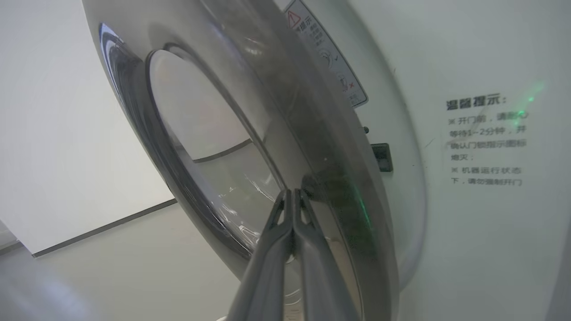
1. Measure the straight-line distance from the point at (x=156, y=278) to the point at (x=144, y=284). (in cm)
around 4.2 centimetres
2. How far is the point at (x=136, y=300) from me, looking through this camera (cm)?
around 72.0 centimetres
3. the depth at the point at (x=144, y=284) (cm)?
around 77.1 centimetres
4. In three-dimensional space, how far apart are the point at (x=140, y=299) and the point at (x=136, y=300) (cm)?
around 1.3 centimetres
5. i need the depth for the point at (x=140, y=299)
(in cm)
around 72.0 centimetres
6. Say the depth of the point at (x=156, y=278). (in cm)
around 78.3 centimetres
